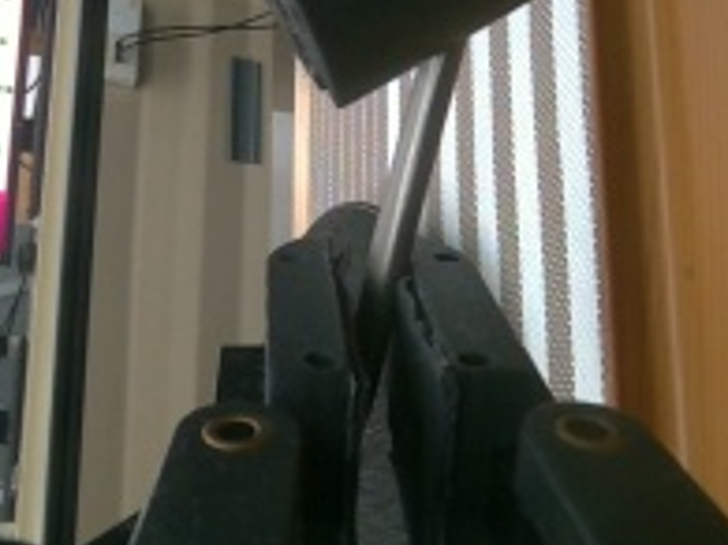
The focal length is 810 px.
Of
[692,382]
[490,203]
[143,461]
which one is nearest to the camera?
[692,382]

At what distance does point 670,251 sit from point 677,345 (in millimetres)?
21

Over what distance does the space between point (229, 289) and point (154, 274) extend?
0.139 m

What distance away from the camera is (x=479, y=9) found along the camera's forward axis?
0.077 meters

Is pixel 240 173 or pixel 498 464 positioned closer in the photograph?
pixel 498 464

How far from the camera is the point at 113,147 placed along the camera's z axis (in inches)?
55.12

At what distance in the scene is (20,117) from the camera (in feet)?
5.341

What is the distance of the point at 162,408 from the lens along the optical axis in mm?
1369

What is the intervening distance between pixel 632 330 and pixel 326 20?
145mm

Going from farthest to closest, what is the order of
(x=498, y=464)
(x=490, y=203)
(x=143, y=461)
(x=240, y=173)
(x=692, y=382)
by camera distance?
(x=240, y=173), (x=143, y=461), (x=490, y=203), (x=692, y=382), (x=498, y=464)

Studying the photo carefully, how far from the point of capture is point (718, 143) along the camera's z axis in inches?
7.21

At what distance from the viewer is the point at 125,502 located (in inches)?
51.89

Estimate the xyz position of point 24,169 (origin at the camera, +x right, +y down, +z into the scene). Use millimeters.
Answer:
(-718, -217, 1631)

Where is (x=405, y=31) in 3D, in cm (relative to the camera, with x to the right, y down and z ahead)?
(0.4, -2.2, 7.5)

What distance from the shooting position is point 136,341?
53.87 inches

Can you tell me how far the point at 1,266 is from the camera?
1596 mm

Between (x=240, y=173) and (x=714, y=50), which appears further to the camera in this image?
(x=240, y=173)

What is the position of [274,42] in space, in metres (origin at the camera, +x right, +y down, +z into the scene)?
(-0.178, -0.448, 1.557)

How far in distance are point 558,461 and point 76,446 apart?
1048 millimetres

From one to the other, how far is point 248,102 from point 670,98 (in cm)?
138.7

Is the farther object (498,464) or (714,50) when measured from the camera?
(714,50)

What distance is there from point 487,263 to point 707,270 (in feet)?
0.303

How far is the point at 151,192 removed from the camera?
141.8 centimetres
